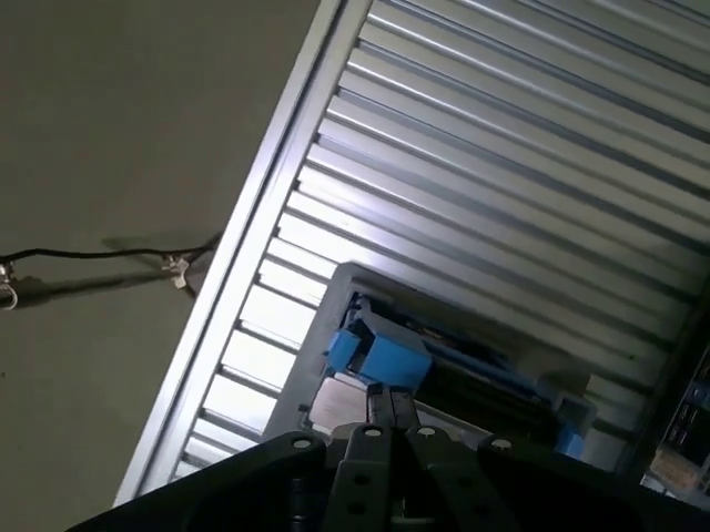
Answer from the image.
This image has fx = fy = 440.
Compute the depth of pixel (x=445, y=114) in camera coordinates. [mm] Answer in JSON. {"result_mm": 339}
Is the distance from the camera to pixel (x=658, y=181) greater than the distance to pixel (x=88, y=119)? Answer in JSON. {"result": false}
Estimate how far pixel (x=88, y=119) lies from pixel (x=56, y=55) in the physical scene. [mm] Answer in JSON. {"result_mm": 182}
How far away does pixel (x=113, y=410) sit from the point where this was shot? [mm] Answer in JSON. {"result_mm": 1198}
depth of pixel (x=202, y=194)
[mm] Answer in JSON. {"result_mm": 1136}
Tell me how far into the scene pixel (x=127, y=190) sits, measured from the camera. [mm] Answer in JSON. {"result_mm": 1143}
